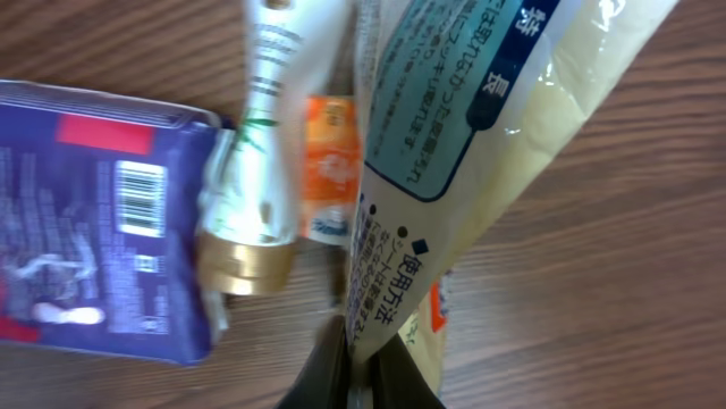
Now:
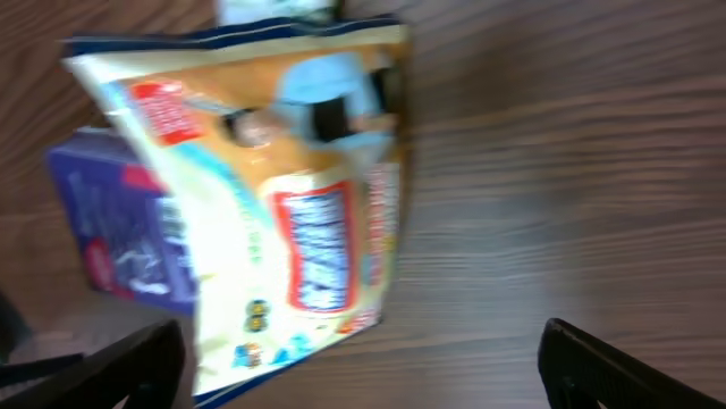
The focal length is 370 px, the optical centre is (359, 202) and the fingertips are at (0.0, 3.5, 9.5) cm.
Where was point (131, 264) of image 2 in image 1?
[45, 275]
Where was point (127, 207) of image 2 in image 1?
[60, 179]
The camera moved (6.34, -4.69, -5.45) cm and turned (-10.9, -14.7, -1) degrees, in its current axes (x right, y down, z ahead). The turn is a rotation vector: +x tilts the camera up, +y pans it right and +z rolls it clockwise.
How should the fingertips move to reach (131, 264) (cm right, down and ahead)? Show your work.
Match in image 1: (45, 275)
Lens distortion: small
Corrected for the turn = (45, 275) rotated by (10.9, 14.7, 1) degrees = (185, 194)
Parallax in y = 194 - 264 = -70 px
Pixels from centre = 194 - 202 = -8 px
Depth = (focal length * move down - pixels from centre * move ahead) / parallax = (370 * (-4.69) - (-8) * (-5.45)) / (-70) = (-1735.3 - 43.6) / (-70) = -1778.9 / (-70) = 25.4 cm
Right of the camera ≈ -15.9 cm
Down from the camera ≈ 4.3 cm
Offset = (right, down, depth) - fingertips = (-15.9, 4.3, 25.4) - (0.0, 3.5, 9.5) = (-15.9, 0.8, 15.9) cm
Would the fingertips close on that exact spot? no
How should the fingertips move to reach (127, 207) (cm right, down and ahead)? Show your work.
Match in image 1: (60, 179)
Lens distortion: small
Corrected for the turn = (60, 179) rotated by (10.9, 14.7, 1) degrees = (188, 111)
Parallax in y = 111 - 207 = -96 px
Pixels from centre = 111 - 202 = -91 px
Depth = (focal length * move down - pixels from centre * move ahead) / parallax = (370 * (-4.69) - (-91) * (-5.45)) / (-96) = (-1735.3 - 495.95) / (-96) = -2231.25 / (-96) = 23.2 cm
Right of the camera ≈ -14.7 cm
Down from the camera ≈ 0.3 cm
Offset = (right, down, depth) - fingertips = (-14.7, 0.3, 23.2) - (0.0, 3.5, 9.5) = (-14.7, -3.2, 13.7) cm
Would the fingertips close on that exact spot? no
